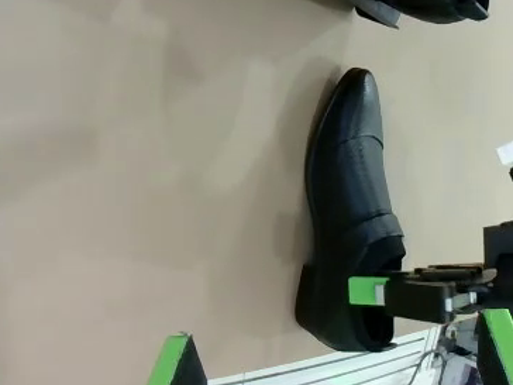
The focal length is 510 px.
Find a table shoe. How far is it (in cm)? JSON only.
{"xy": [350, 205], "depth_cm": 46.3}
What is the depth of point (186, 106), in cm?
37.9
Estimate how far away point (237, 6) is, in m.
0.391
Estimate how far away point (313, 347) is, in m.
0.552
